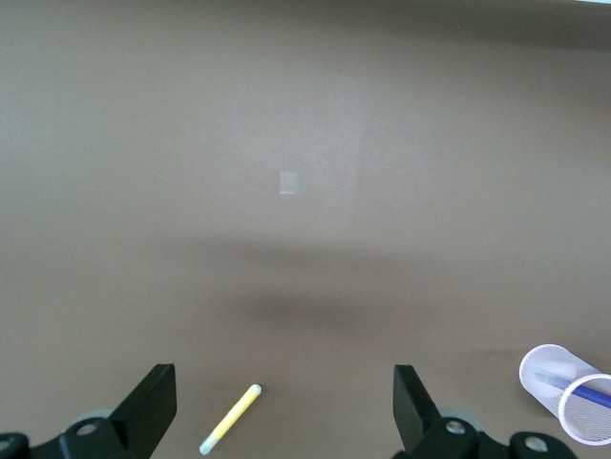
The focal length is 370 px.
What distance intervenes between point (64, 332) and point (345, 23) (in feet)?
1.917

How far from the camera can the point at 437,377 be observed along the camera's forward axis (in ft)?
1.750

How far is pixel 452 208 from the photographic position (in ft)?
1.669

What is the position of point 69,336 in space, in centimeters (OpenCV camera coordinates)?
(-34.8, 14.9, 53.4)

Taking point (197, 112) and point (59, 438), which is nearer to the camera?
point (59, 438)

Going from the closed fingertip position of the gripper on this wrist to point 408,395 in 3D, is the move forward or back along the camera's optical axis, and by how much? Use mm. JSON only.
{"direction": "back", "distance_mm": 39}

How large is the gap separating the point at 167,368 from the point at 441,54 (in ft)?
1.659

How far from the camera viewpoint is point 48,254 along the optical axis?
1.713 feet

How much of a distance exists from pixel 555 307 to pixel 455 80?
34.6 cm

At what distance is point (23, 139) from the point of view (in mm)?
506

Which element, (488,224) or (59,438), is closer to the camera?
(59,438)

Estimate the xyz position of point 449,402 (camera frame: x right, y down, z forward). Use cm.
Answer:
(20.6, 24.6, 53.7)

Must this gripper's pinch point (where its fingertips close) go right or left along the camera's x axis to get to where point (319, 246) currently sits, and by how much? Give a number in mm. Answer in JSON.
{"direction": "right", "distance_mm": 25}

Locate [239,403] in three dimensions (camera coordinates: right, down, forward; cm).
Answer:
(-10.0, 24.4, 53.2)

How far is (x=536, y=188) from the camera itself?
19.86 inches

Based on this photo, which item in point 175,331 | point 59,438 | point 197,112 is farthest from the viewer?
point 175,331

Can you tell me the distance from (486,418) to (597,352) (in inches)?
7.22

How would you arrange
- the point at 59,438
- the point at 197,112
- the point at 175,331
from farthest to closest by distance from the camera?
the point at 175,331 > the point at 197,112 > the point at 59,438

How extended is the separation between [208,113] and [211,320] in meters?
0.289

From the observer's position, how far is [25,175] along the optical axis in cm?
51.1

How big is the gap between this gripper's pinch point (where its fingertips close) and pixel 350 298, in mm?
367

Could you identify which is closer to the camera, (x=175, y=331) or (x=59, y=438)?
(x=59, y=438)

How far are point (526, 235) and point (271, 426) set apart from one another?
1.497 ft

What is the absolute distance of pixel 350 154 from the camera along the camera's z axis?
50.3 cm

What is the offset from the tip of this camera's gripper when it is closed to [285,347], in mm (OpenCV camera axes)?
(-22, 101, 367)

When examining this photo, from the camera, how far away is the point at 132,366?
1.764ft

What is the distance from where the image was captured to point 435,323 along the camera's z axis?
0.526 metres
